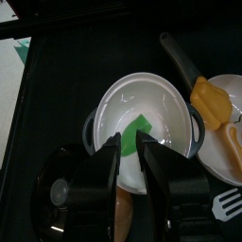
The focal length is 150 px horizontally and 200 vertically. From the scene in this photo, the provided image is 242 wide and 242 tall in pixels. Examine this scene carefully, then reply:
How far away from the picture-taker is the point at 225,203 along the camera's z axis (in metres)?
0.20
